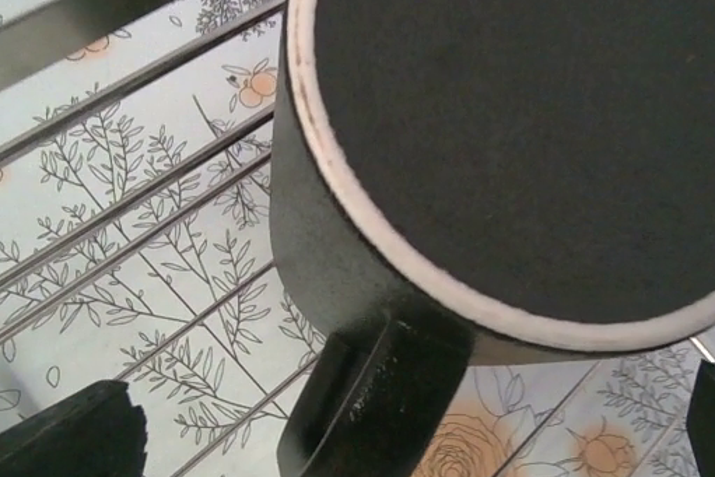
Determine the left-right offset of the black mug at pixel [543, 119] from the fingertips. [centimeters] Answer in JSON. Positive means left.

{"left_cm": -1.5}

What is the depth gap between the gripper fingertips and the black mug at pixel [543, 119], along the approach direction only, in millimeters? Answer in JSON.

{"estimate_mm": 9}

